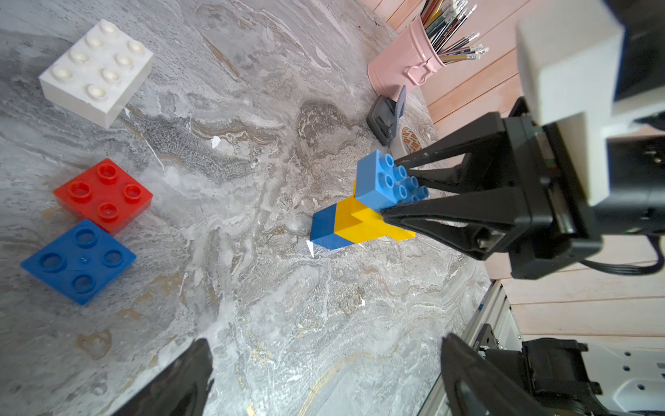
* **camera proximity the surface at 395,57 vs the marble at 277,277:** The marble at 277,277.
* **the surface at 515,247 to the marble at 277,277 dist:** 17.9cm.
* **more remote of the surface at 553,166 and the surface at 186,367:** The surface at 553,166.
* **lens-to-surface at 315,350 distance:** 21.7cm.
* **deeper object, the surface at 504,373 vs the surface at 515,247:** The surface at 504,373.
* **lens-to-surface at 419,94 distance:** 62.9cm.
